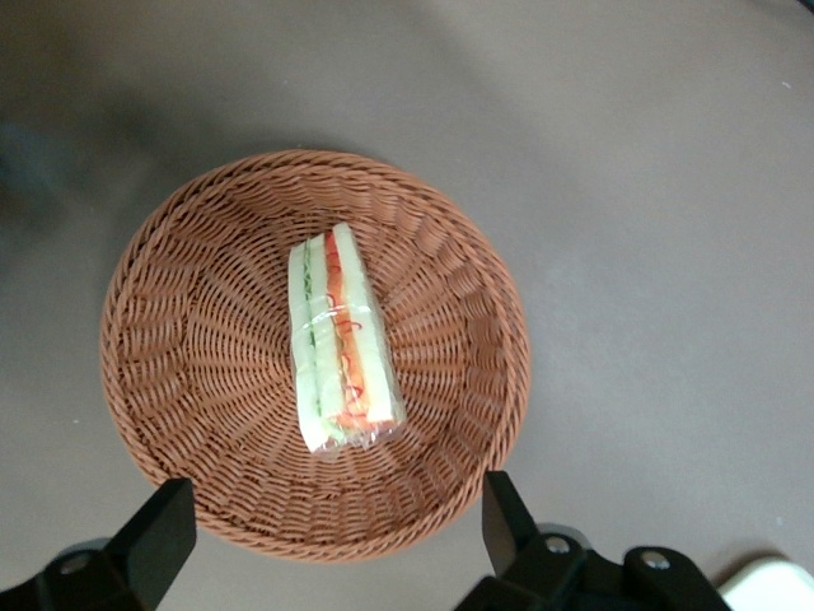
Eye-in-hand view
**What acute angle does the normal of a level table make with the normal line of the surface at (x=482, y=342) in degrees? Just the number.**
66

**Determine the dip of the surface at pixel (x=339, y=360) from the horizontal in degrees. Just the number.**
47

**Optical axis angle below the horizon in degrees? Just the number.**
79

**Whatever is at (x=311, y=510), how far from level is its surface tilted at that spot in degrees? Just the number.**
58

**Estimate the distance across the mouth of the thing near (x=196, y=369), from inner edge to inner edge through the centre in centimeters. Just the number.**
27.3

